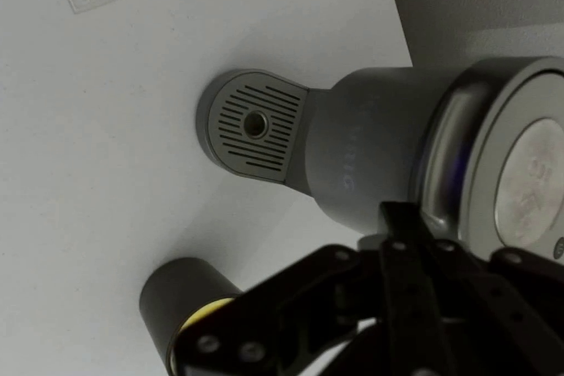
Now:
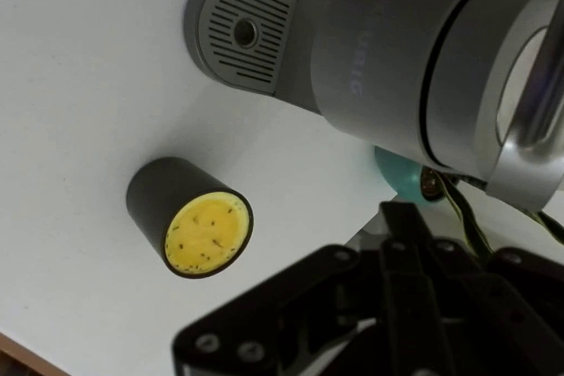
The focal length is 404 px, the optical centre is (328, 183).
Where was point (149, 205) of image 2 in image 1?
[158, 312]
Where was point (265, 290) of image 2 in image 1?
on the gripper
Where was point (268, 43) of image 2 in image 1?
[278, 133]
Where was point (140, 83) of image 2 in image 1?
[152, 189]
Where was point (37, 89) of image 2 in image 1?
[52, 205]
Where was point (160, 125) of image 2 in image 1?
[173, 226]
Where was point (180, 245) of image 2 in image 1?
hidden
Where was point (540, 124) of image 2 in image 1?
moved
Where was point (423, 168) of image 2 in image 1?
hidden
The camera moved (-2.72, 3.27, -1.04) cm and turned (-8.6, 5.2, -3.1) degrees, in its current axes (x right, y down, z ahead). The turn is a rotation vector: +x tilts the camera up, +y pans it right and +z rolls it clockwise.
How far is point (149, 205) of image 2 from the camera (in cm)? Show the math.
Match in image 1: (158, 312)
Lens distortion: small
With the camera's turn undone = (158, 312) rotated by (8.6, -5.2, 3.1) degrees = (115, 242)
Parallax in y = 242 - 205 = 37 px
Pixels from centre = 242 - 183 = 59 px
Depth = (focal length * move down - pixels from centre * move ahead) / parallax = (404 * 3.27 - 59 * (-1.04)) / 37 = (1321.08 - (-61.36)) / 37 = 1382.44 / 37 = 37.4 cm
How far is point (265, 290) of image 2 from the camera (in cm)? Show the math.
Match in image 1: it moves with the camera, so can't triangulate
Depth by eye ~ 10.3 cm
